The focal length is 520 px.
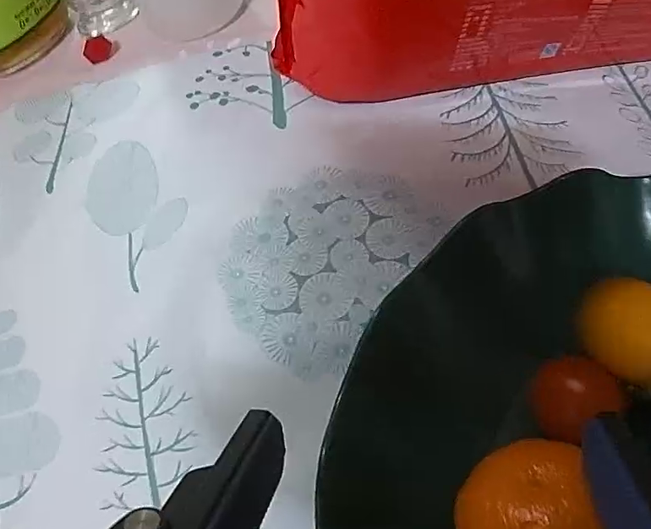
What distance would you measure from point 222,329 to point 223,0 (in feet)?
0.61

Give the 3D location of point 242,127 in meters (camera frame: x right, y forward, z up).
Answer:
(-0.039, 0.230, 0.062)

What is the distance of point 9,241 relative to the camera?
0.702ft

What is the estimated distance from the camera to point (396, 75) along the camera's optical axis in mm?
212

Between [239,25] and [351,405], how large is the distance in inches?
8.75

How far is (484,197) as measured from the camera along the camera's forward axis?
20.3cm

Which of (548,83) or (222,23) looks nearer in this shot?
(548,83)

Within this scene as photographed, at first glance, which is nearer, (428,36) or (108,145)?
(428,36)

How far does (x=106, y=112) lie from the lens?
24.6cm

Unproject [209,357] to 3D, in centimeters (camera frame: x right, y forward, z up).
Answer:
(-4.2, 18.0, -3.2)

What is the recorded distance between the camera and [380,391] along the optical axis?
0.15m

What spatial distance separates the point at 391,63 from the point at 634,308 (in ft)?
0.45

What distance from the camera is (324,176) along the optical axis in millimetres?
213

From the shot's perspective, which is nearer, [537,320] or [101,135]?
[537,320]

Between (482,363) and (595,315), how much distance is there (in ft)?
0.13

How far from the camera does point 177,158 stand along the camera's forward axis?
8.85 inches

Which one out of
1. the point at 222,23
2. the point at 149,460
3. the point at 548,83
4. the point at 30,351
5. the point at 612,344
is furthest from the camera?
the point at 222,23

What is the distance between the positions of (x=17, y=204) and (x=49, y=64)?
0.356 feet

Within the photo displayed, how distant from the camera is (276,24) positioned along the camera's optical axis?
0.878 feet

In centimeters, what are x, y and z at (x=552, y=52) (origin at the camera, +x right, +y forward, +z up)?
(10.3, 21.5, 10.3)

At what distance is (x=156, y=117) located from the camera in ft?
0.79

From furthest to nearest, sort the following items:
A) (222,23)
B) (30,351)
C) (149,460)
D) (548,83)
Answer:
1. (222,23)
2. (548,83)
3. (30,351)
4. (149,460)

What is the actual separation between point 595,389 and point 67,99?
0.29 m
